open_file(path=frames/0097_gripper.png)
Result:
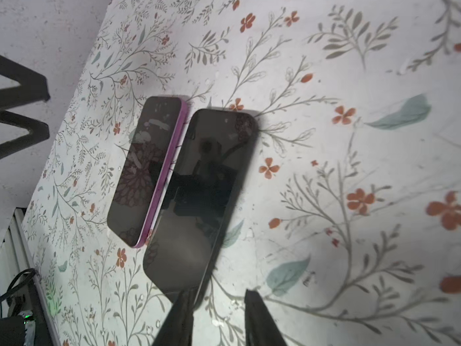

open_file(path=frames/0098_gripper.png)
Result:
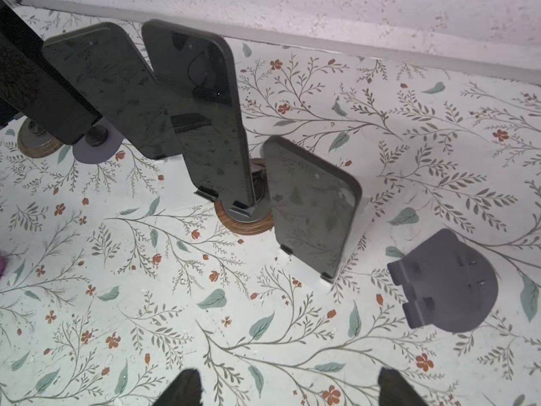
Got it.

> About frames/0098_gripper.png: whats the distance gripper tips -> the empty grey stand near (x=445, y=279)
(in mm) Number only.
166
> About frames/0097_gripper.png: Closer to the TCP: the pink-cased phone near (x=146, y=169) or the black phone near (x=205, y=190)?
black phone
